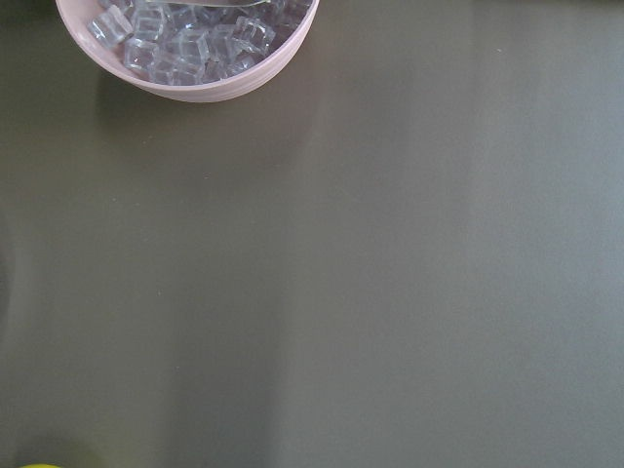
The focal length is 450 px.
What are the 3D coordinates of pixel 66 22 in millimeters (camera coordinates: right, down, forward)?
(-174, -148, 318)

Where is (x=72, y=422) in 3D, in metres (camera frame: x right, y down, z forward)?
(-0.204, 0.161, 0.381)

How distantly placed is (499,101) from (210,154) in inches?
10.25

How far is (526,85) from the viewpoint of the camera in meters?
0.398

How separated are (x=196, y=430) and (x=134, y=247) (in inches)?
6.50

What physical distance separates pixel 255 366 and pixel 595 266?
29.8cm

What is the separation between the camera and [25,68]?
1.368ft

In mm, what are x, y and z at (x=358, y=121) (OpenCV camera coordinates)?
(40, -99, 400)

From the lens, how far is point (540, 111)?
39.5 cm

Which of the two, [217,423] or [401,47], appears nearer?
[217,423]

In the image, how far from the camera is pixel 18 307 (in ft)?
1.291

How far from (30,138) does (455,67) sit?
0.390m

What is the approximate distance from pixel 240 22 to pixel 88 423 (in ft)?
1.159

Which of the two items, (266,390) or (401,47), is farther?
(401,47)

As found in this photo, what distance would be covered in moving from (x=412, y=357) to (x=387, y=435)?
0.219 feet

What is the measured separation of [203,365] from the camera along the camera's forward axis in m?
0.383

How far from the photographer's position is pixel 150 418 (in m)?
0.379

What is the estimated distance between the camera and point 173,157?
15.87 inches

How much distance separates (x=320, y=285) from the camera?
0.386 m

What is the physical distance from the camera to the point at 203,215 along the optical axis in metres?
0.396
